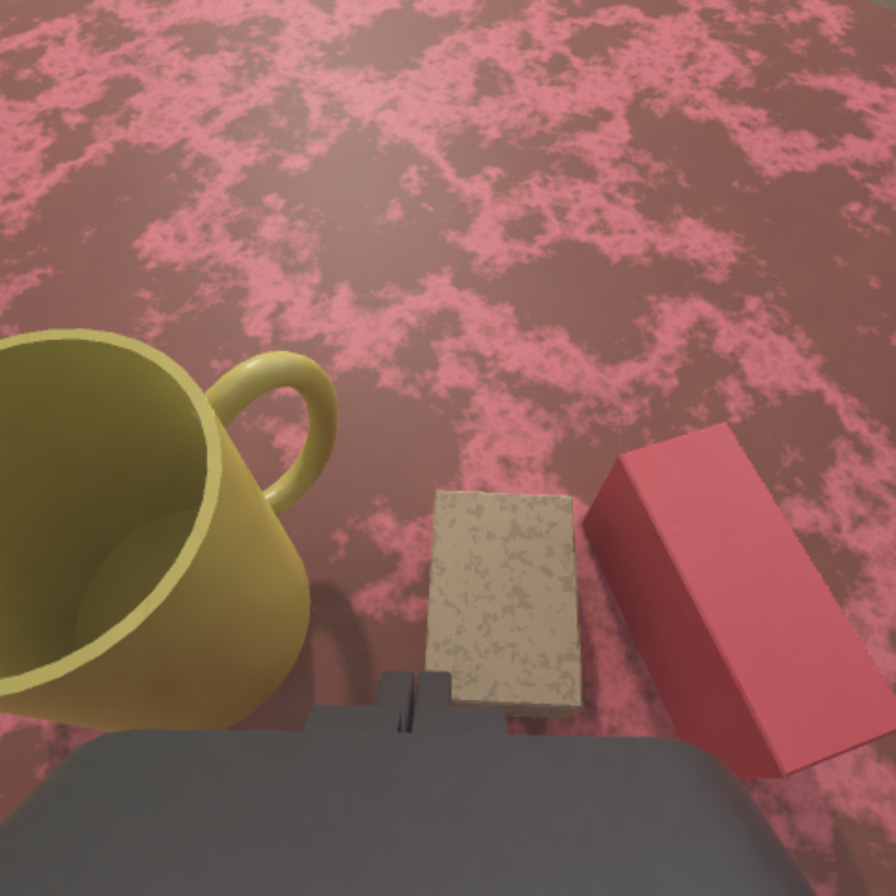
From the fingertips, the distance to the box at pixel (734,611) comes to 8.8 cm.
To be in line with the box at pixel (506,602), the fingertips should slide 2.6 cm right.
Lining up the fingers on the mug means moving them 11.9 cm left and 2.4 cm up.
